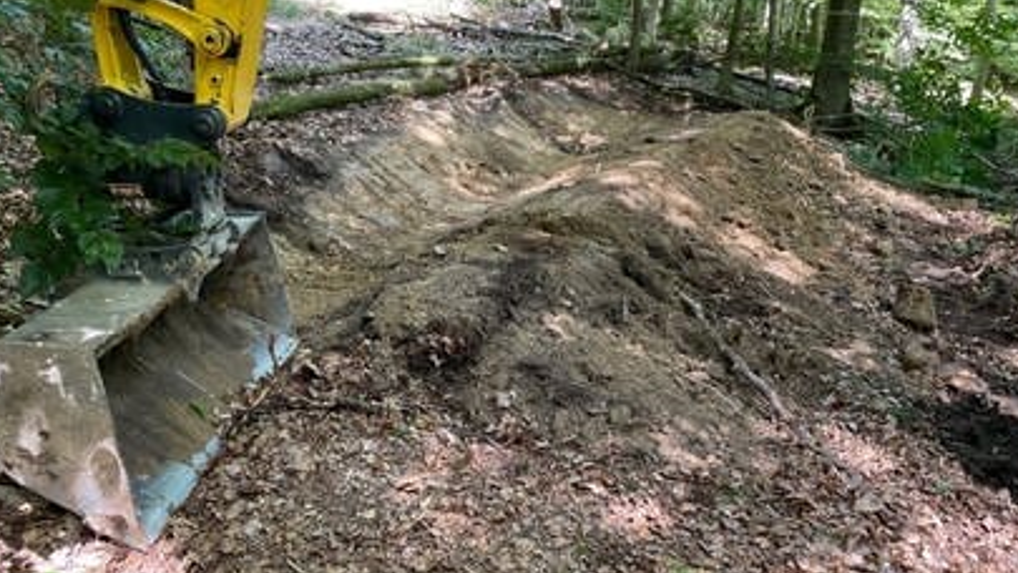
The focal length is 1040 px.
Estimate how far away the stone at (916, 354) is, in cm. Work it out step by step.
Edge pixels: (899, 355), (938, 355)
Physical span ≈ 25.0 cm
Span in the image = 938 − 899 = 39 px
Depth = focal length × physical span ÷ span in the image = 1040 × 25.0 ÷ 39 = 666.7 cm
